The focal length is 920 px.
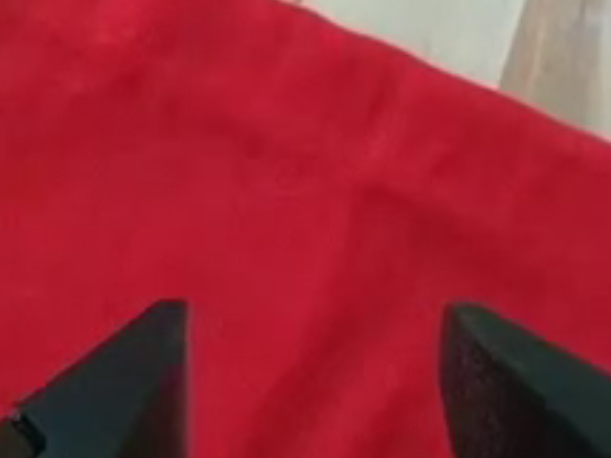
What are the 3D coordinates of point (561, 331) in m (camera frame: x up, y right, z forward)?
(-0.021, 0.053, 0.198)

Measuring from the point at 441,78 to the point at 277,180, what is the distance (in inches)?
1.69

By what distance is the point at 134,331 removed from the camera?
0.096 meters

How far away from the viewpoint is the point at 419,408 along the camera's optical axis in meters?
0.187

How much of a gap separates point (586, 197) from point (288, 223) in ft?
0.216

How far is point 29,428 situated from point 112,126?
116 millimetres

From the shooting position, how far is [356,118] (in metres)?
0.193

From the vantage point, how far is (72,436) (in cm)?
7.1

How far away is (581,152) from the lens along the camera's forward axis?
0.667 ft

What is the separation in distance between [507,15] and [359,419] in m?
0.099

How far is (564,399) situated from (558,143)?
13.0 cm

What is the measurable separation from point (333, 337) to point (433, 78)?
5.9 centimetres

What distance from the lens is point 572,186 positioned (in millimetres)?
202

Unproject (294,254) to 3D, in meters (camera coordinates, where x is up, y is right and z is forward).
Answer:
(-0.005, -0.003, 0.186)

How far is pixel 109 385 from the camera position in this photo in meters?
0.081

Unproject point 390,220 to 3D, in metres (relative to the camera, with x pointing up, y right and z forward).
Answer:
(0.002, 0.017, 0.192)

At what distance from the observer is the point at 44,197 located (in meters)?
0.176

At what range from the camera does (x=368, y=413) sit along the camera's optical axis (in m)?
0.184
